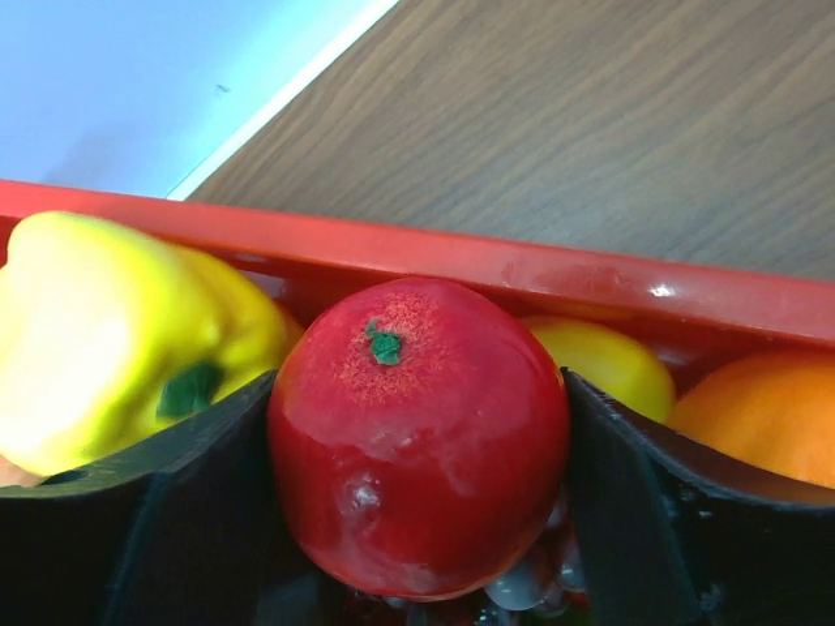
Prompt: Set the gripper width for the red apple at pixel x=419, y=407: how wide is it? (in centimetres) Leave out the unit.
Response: 6.5

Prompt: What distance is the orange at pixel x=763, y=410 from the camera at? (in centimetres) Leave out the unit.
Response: 12.1

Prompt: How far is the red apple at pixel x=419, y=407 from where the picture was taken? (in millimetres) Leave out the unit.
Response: 98

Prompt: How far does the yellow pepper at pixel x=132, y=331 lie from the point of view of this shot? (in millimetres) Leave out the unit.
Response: 116

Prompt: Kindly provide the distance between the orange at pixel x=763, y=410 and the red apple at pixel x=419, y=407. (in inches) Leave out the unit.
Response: 3.3

